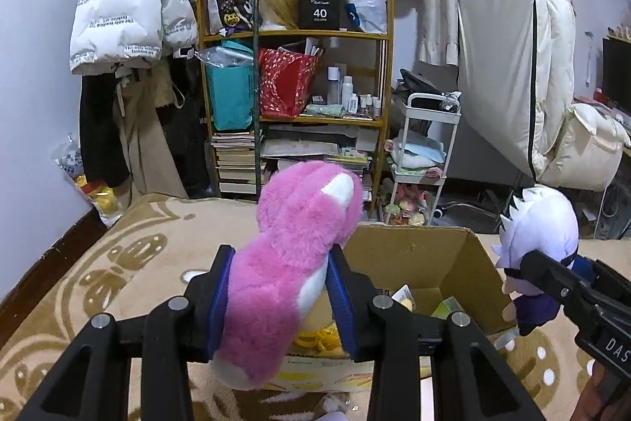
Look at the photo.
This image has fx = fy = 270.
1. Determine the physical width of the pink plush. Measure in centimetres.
3.8
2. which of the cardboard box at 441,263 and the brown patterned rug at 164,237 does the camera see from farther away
brown patterned rug
